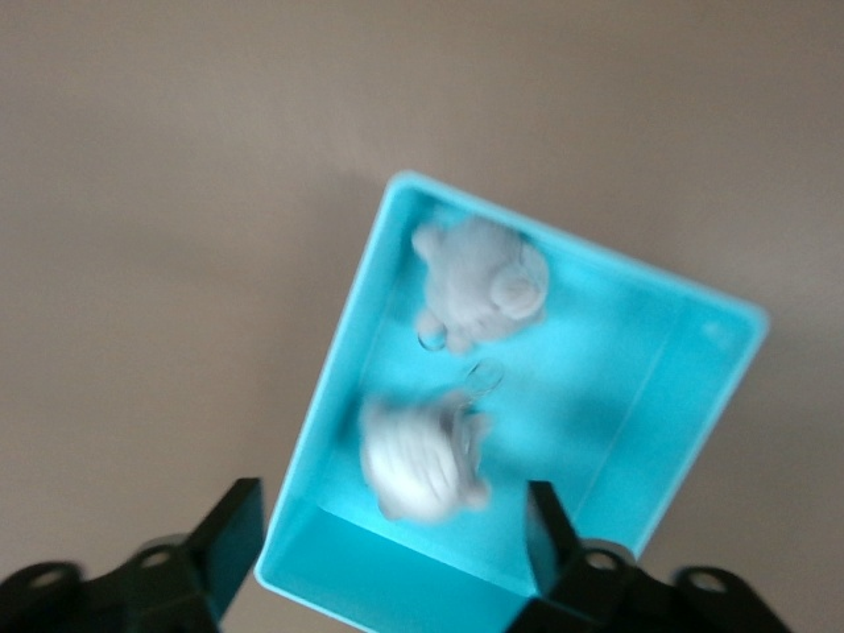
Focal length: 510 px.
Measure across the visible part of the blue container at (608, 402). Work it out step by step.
Actual size ≈ 24.0 cm
Edge pixels: (322, 375), (665, 509)
Size in pixels = √((665 − 322)² + (509 − 375)²) = 368 px
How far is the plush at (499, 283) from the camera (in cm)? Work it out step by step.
Actual size ≈ 9.0 cm
Edge pixels: (424, 287), (548, 281)
Size in pixels = √((548 − 424)² + (287 − 281)²) = 124 px
Depth = focal length × actual size ÷ size in pixels = 510 × 9.0 ÷ 124 = 37.0 cm
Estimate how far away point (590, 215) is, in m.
0.387
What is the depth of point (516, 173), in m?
0.387
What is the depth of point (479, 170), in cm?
39.0
